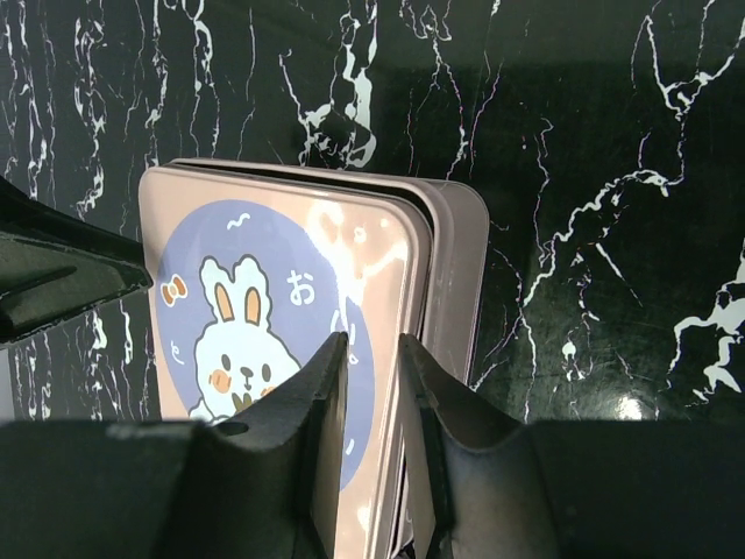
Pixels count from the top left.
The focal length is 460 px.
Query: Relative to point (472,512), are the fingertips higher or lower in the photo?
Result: higher
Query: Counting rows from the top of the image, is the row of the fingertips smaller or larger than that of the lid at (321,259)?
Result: larger
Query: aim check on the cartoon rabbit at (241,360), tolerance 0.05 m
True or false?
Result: false
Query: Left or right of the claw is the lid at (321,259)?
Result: left
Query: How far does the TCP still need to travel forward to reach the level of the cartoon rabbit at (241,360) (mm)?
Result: 43 mm
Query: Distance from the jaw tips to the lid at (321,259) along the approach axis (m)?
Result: 0.053 m
